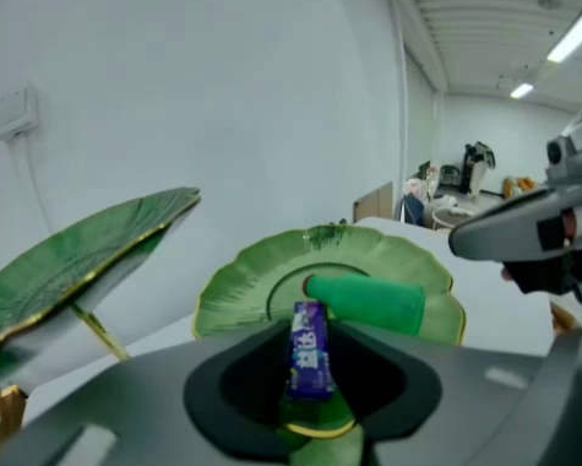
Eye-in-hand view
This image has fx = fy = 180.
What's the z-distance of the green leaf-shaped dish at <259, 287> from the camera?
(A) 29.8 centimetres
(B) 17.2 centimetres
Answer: B
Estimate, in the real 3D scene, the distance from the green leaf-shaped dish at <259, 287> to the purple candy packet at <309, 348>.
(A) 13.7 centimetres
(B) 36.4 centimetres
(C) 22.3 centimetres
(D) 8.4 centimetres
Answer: D
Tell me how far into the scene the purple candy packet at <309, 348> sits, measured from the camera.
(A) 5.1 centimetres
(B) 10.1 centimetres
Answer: B
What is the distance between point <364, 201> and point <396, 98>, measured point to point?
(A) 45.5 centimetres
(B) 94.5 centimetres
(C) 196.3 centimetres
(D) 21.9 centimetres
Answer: B
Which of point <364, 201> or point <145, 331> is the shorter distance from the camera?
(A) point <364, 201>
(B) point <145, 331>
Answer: B
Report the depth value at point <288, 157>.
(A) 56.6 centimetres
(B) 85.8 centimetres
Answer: A
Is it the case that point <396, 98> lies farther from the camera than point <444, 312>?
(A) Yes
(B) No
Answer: A
